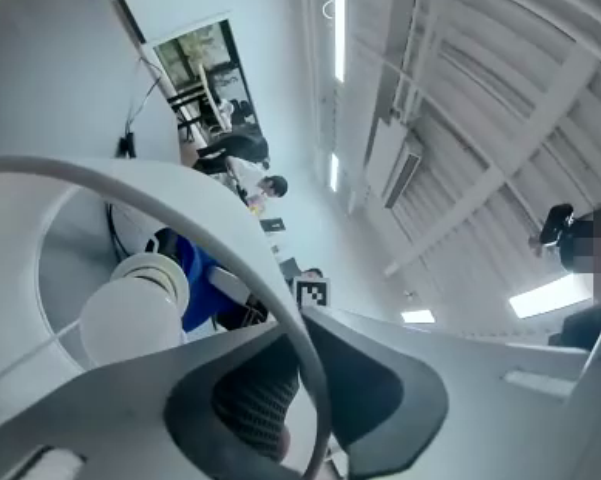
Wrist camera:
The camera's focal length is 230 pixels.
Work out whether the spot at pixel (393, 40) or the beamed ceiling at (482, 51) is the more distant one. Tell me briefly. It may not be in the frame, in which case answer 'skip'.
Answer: The spot at pixel (393, 40) lies farther out.
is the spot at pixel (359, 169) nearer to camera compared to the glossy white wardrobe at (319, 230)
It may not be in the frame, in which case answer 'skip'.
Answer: skip
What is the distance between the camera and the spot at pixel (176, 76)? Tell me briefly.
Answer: Estimated at 2.82 meters.
